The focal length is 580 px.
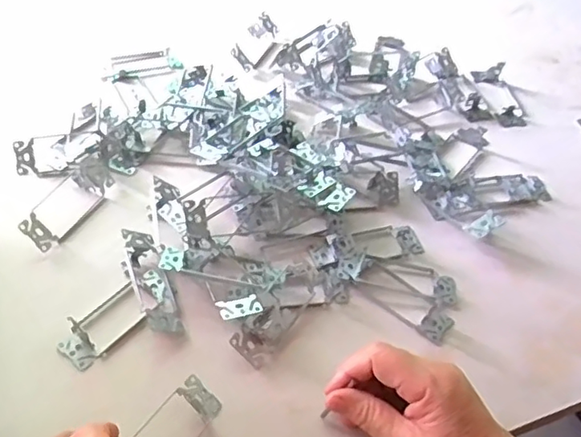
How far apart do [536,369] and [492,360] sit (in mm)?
37

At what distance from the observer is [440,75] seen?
731mm

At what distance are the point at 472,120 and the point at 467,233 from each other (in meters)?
0.19

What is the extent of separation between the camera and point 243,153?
0.59 metres

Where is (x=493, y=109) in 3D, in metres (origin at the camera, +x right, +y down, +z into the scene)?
(0.231, -0.122, 0.703)

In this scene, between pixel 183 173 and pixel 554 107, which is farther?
pixel 554 107

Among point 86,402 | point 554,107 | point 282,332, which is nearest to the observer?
point 86,402

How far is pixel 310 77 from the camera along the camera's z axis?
2.298ft

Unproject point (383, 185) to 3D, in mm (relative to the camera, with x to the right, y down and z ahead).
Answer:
(91, -30, 590)

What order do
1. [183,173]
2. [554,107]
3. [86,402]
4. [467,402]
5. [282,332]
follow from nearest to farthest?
[467,402], [86,402], [282,332], [183,173], [554,107]

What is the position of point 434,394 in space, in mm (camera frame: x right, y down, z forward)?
(92, 114, 371)

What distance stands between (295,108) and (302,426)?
37.6 cm

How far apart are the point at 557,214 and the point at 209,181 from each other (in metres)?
0.35

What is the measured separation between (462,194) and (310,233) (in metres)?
0.16

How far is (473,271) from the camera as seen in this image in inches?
21.05

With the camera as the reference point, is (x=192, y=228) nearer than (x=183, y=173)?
Yes

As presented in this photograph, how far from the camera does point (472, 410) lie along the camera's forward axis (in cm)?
37.3

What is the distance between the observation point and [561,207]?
23.65 inches

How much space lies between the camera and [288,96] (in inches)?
26.95

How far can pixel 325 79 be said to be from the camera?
0.71 m

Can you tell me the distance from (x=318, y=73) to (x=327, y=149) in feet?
0.47

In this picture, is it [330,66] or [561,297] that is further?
[330,66]

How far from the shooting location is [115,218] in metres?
0.54
